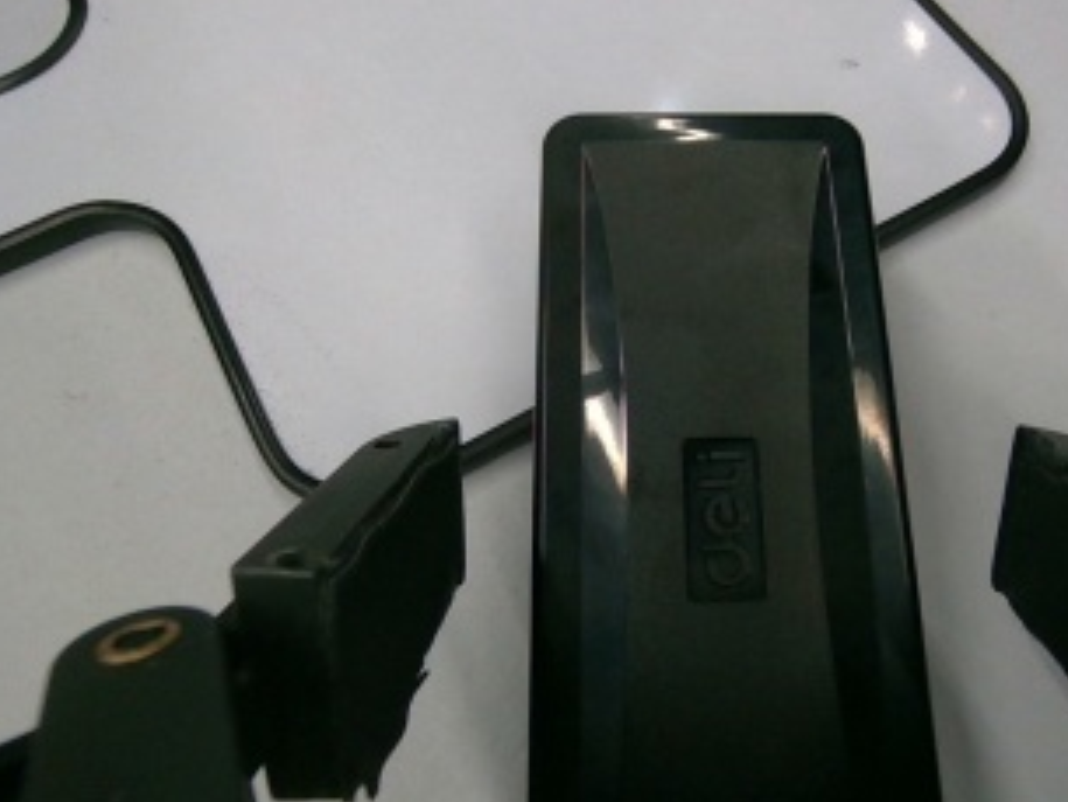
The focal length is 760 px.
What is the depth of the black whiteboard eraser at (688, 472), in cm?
9.8
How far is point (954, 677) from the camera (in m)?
0.117
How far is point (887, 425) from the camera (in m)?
0.101
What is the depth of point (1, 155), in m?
0.153
